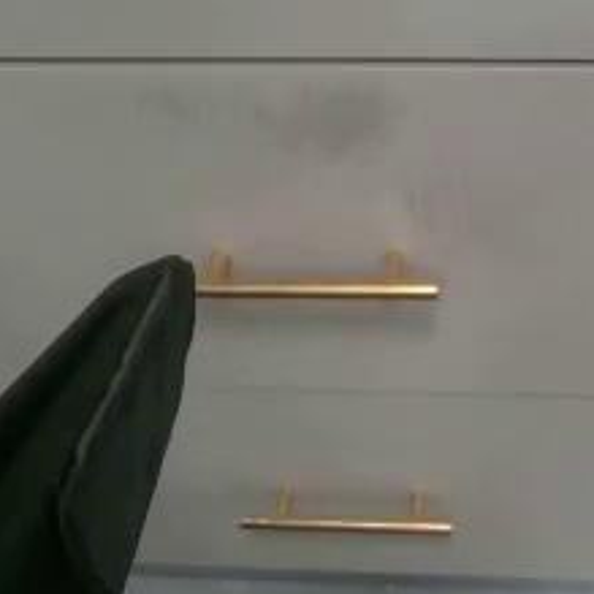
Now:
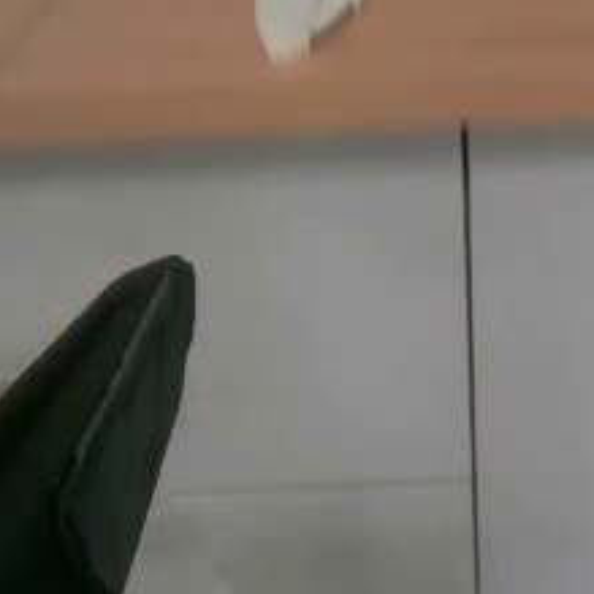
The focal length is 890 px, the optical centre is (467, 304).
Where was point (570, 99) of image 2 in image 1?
out of view
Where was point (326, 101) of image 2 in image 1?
out of view
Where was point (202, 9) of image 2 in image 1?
out of view
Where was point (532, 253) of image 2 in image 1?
out of view
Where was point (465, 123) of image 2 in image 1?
out of view
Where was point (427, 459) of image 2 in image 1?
out of view
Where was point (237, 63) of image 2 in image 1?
out of view
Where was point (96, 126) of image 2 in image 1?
out of view
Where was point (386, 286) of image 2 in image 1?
out of view
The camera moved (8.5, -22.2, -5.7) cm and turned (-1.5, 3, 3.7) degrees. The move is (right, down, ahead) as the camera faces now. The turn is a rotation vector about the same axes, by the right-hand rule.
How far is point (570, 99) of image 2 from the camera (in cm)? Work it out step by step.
In image 1: out of view, so can't triangulate
Depth by eye: about 31.0 cm
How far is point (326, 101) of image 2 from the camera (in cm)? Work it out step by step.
In image 1: out of view, so can't triangulate
Depth by eye: about 30.3 cm
